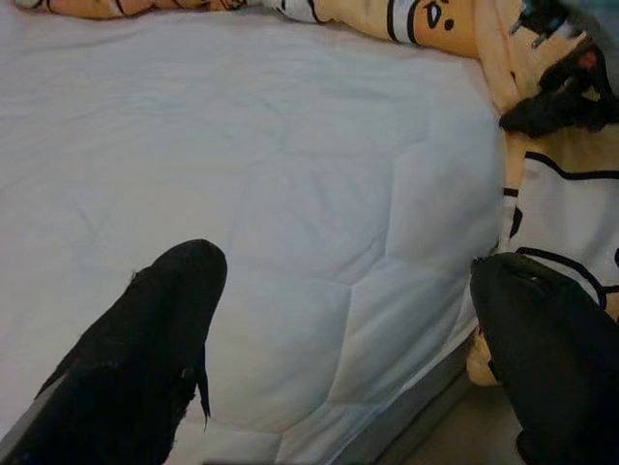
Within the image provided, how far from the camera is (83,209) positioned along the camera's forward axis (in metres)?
0.354

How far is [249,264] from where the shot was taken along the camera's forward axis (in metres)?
0.291

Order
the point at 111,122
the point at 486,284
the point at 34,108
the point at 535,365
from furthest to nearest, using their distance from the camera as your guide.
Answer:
the point at 34,108 → the point at 111,122 → the point at 486,284 → the point at 535,365

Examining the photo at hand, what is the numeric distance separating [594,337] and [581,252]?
310 mm

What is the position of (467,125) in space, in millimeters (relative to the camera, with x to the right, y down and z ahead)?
(134, -94, 334)

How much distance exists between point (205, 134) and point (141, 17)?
322 mm

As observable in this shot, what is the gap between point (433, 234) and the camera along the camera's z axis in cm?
30.8

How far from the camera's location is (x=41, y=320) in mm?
293

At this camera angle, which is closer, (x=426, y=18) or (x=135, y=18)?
(x=426, y=18)

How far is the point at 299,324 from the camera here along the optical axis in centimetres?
27.4

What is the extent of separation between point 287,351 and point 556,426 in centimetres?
21.3

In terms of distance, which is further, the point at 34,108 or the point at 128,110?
the point at 34,108

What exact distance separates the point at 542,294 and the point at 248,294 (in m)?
0.225

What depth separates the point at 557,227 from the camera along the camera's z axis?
0.316 meters

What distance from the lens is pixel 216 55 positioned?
0.466 meters

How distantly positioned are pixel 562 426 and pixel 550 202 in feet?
0.970

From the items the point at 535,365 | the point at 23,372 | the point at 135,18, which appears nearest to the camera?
the point at 535,365

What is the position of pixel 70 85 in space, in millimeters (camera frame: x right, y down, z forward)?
(-303, -190, 498)

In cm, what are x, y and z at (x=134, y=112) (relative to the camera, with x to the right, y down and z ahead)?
(-19.1, -13.4, 43.0)

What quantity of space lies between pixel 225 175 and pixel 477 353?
275 mm

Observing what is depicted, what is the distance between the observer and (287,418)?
26.3 centimetres

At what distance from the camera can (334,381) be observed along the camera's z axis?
0.278 m
